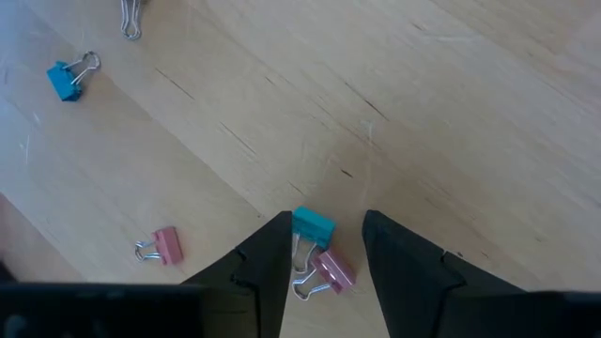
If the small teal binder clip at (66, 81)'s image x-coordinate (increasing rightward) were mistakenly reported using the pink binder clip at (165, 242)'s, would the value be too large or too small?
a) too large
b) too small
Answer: a)
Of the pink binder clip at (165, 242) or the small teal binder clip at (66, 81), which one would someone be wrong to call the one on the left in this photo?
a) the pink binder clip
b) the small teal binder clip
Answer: a)
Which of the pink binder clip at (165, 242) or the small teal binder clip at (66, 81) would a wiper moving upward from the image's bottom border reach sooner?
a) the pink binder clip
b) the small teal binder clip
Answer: a)
